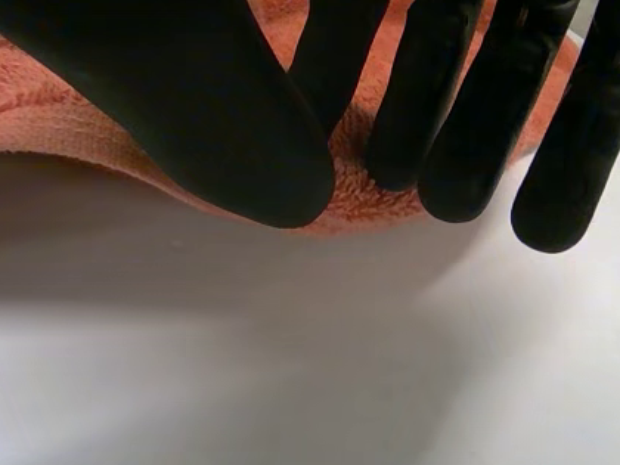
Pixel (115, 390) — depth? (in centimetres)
14.8 cm.

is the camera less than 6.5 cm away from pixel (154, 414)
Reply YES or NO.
NO.

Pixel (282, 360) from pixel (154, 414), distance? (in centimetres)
3.7 cm.

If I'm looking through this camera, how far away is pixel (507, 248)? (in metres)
0.230 m.

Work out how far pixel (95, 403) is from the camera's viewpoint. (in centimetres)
14.5 cm.

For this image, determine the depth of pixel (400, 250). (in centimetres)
20.9 cm.

